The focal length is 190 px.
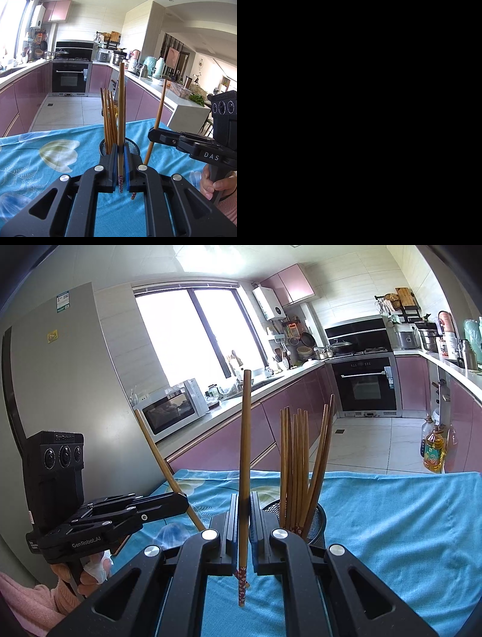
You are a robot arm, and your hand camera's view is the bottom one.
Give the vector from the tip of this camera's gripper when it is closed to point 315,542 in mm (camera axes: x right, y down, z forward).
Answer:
(68, 47, 20)

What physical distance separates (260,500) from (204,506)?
0.136 metres

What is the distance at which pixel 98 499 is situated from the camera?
0.154 metres

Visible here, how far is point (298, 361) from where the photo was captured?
2.204 metres

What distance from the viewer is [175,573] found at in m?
0.051

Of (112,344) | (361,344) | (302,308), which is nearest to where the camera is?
(112,344)

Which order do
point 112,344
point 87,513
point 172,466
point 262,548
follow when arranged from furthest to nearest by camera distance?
point 112,344 → point 172,466 → point 87,513 → point 262,548

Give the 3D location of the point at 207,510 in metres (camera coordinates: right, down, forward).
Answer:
(-0.076, 0.128, 0.399)

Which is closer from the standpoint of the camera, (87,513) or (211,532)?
(211,532)

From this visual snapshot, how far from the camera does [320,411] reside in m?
1.767

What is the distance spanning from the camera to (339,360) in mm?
1667

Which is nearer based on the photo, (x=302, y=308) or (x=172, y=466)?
(x=172, y=466)

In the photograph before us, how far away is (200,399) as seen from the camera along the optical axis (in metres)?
1.055

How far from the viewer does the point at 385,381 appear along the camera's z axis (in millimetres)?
1403

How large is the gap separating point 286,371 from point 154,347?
1.382 meters

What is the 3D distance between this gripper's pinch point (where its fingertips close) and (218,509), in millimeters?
278

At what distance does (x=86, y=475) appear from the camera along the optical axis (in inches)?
17.84

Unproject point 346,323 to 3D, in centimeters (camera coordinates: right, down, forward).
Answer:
(130.3, -161.1, 158.6)

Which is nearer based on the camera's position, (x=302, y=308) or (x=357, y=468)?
(x=357, y=468)

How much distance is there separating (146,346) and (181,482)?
116.5 cm

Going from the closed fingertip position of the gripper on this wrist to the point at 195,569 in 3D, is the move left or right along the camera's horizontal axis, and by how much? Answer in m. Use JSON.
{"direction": "left", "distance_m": 0.017}

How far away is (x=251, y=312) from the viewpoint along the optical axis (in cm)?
178.2

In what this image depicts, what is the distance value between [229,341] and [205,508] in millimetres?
1890

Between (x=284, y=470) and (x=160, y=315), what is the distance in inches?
69.46

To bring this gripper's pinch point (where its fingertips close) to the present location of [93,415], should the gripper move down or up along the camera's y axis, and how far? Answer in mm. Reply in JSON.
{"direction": "up", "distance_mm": 167}

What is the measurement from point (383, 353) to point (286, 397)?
4.132 feet

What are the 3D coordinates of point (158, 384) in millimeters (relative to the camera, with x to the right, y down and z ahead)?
(-615, -508, 1205)
